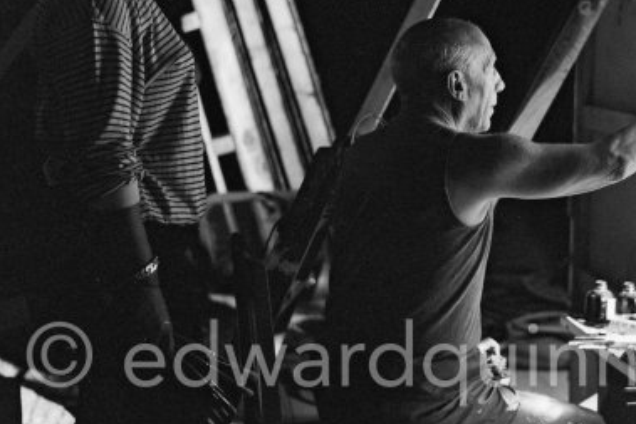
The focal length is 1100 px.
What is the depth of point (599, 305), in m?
4.457
